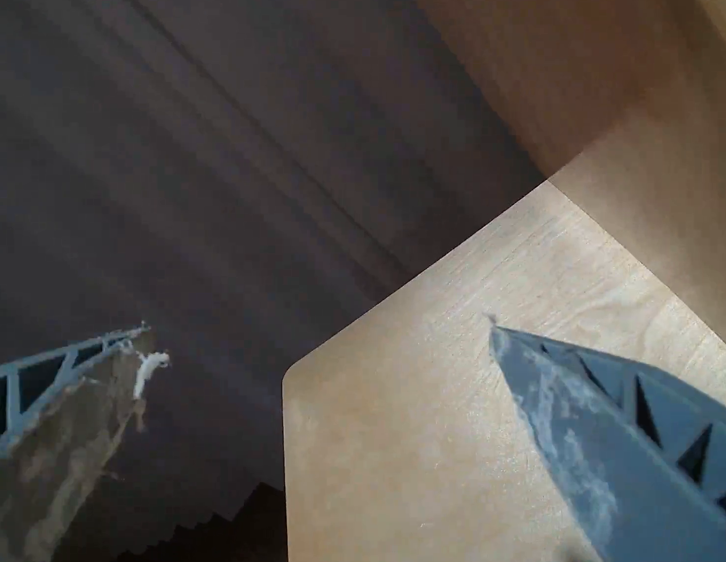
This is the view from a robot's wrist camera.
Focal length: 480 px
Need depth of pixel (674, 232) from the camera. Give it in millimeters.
Around 246 mm.
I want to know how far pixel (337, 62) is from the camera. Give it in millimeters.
Roughly 808 mm.
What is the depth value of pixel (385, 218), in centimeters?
Estimated at 99.7 cm.
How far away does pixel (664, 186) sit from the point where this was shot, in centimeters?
Looks like 21.1 cm.
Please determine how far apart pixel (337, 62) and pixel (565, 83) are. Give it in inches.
Approximately 26.1 in.
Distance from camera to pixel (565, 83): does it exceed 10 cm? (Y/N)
Y
